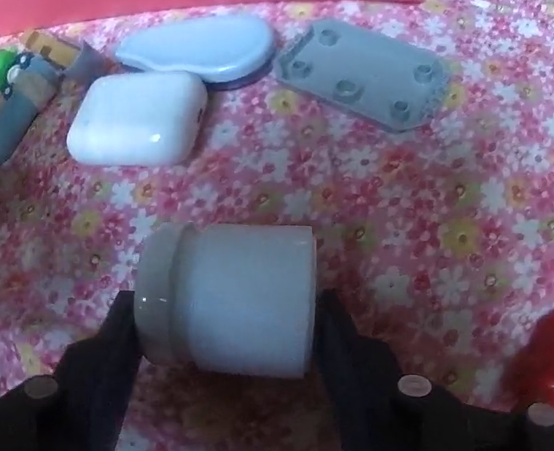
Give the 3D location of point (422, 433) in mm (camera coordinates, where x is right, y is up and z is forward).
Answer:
(25, -35, 67)

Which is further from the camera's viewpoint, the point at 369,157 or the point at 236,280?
the point at 369,157

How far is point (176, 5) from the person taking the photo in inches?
8.42

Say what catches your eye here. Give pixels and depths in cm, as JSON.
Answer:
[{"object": "small white cylindrical jar", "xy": [230, 301], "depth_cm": 10.1}]

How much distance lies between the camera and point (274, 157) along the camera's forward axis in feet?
0.530

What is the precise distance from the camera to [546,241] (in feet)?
0.428

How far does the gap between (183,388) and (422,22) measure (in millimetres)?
181

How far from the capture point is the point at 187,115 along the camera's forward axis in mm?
158

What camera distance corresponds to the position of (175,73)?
16.8 cm

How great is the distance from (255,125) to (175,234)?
0.074 meters

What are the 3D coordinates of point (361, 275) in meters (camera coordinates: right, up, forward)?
(0.026, -0.015, 0.136)

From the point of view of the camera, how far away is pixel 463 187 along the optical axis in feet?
0.471

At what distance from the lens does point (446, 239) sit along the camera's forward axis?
13.7 cm

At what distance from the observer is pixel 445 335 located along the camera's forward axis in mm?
124

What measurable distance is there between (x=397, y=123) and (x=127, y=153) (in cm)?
10.1

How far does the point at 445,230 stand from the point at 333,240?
0.037 m

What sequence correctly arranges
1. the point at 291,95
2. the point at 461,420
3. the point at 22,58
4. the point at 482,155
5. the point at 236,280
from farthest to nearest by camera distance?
the point at 22,58 > the point at 291,95 > the point at 482,155 > the point at 236,280 > the point at 461,420
